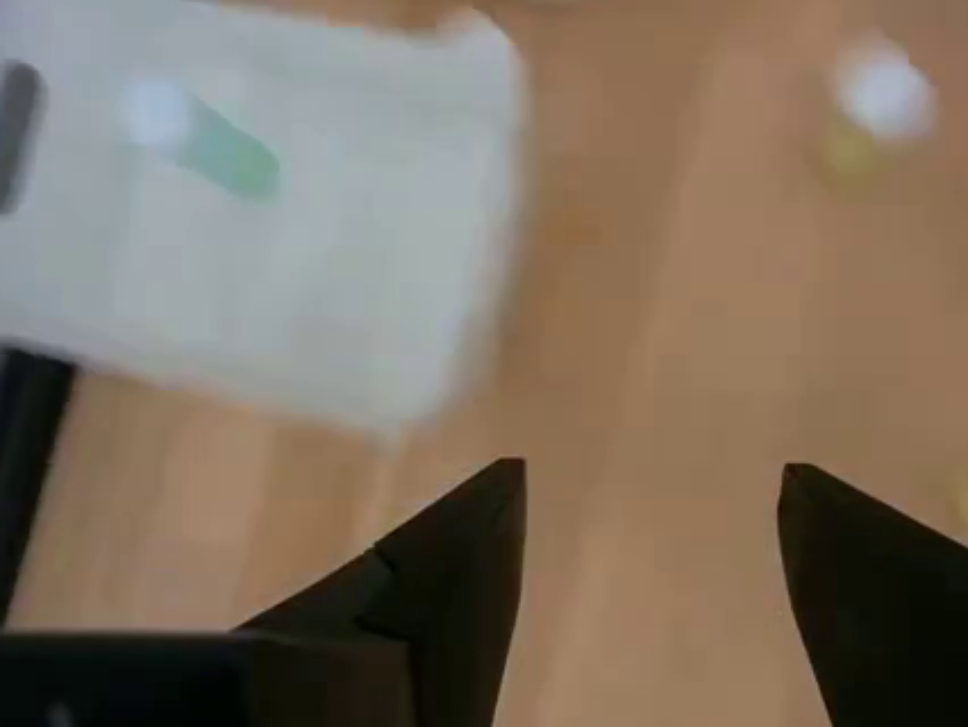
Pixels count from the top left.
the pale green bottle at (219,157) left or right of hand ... left
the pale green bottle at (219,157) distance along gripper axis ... 20 centimetres
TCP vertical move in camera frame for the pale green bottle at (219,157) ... up
